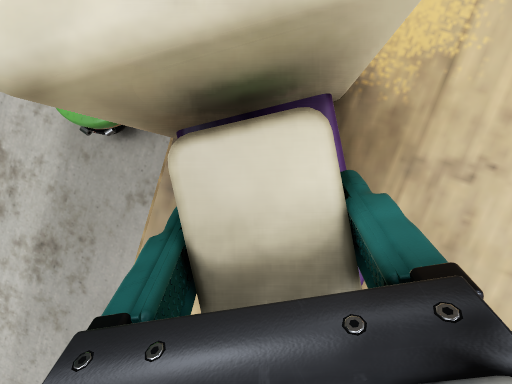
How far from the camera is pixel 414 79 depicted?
8.11 inches

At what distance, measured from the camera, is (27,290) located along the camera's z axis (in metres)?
1.288

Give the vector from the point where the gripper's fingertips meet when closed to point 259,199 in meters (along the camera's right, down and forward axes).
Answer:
(-0.005, -0.006, -0.041)

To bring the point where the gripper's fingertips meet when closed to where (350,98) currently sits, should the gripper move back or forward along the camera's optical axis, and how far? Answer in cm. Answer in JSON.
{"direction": "forward", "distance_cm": 5.9}

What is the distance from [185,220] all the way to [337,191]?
64mm

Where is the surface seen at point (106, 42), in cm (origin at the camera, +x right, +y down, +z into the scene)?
(-4.1, -4.1, 7.6)

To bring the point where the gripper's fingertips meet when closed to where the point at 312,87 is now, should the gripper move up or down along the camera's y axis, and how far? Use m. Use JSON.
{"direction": "up", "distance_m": 0.068}

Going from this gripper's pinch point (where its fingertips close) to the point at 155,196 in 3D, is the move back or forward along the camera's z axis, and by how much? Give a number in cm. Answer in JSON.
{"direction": "forward", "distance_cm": 8.3}

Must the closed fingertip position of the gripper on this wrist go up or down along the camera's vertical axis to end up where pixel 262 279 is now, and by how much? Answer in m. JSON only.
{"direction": "down", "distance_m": 0.027}

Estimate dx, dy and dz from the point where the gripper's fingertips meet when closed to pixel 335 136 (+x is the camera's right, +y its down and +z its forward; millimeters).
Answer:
(45, -45, 25)

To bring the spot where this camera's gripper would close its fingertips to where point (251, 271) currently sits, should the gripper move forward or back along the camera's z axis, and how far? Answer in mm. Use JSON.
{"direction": "back", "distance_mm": 38}

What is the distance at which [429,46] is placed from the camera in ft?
0.664

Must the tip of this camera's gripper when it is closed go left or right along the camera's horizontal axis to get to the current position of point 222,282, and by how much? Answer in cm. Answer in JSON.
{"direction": "left", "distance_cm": 2.1}

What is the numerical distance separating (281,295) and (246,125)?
0.071 meters

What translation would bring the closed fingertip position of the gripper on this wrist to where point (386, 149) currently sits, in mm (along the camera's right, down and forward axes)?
(94, -42, 59)

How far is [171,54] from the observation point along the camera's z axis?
0.082m

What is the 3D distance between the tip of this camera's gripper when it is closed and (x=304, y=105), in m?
0.074

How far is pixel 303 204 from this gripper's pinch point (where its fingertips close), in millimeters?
45

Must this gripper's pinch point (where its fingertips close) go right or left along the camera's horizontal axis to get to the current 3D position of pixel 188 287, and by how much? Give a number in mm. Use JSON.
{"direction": "left", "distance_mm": 36}

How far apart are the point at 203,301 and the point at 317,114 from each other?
0.301 ft
